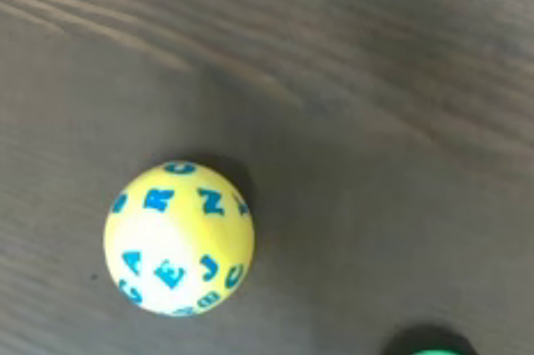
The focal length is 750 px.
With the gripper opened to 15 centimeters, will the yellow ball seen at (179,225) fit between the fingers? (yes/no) yes
